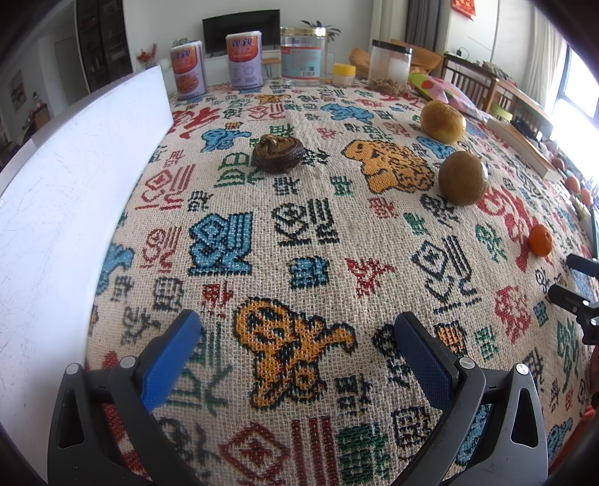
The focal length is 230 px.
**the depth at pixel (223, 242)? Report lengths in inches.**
5.6 inches

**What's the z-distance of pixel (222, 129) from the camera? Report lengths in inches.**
9.6 inches

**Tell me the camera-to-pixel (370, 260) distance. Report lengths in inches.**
5.3 inches

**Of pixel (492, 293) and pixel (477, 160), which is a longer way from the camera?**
pixel (477, 160)

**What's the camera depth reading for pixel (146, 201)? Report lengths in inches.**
6.6 inches

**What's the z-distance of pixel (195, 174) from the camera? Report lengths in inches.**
7.4 inches

